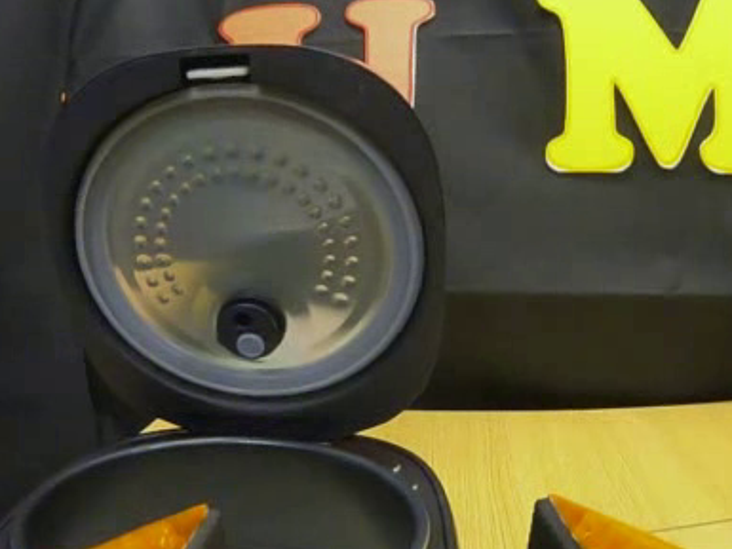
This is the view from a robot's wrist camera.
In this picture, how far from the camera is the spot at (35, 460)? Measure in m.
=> The depth is 0.810 m.
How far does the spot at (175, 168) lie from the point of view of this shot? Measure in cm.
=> I'd say 28.4 cm.
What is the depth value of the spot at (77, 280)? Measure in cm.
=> 30.7 cm.
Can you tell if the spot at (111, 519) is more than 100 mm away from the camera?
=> Yes.
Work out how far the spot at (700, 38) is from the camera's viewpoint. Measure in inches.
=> It's about 23.6 in away.
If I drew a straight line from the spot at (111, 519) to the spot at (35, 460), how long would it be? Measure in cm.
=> It comes to 68.7 cm.
